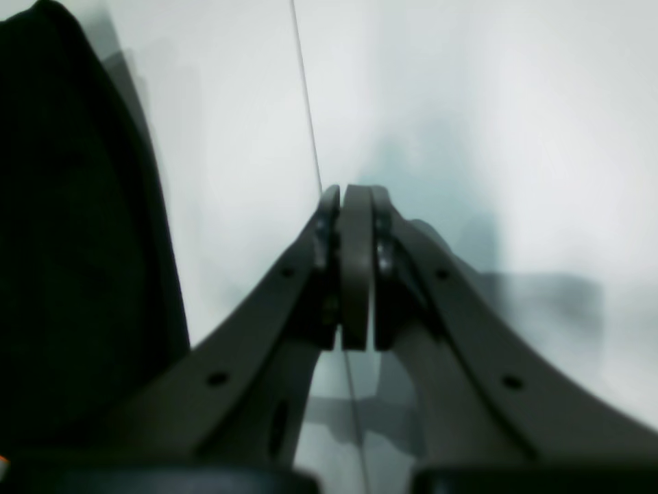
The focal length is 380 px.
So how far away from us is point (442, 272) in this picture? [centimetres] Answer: 8.4 cm
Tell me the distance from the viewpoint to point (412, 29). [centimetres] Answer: 14.4 cm
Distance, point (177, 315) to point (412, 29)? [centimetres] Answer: 17.1 cm
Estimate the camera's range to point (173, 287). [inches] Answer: 7.9 in
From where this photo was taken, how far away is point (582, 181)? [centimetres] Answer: 12.6 cm
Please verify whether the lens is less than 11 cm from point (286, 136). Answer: No
